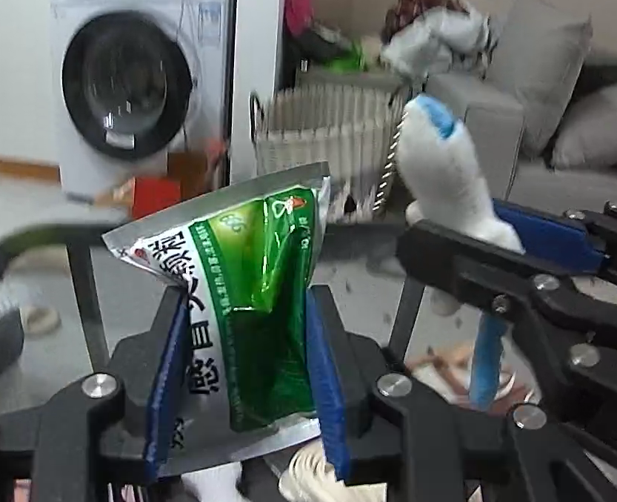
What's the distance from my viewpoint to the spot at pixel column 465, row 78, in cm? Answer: The spot at pixel column 465, row 78 sits about 134.5 centimeters away.
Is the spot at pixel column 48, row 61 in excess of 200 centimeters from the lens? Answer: no
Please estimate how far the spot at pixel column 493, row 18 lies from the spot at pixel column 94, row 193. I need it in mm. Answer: It comes to 1595 millimeters.
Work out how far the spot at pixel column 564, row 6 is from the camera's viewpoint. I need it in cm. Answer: Approximately 151.7 centimeters.
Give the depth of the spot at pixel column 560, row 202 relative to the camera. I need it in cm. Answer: Looks like 115.8 centimeters.
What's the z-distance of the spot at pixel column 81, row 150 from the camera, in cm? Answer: 134.1 centimeters, roughly.
